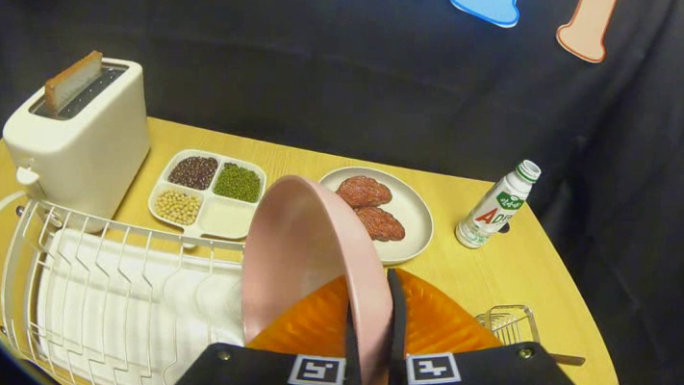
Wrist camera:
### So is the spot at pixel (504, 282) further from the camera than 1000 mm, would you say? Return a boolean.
False

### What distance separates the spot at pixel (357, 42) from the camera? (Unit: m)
The depth is 0.469 m.

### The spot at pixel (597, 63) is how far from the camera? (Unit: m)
Depth: 0.485 m.

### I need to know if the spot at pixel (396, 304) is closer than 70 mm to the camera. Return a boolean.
False

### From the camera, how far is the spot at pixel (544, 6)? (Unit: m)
0.398 m, roughly.

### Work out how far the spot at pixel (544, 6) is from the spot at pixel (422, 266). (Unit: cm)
They're about 58.9 cm apart.

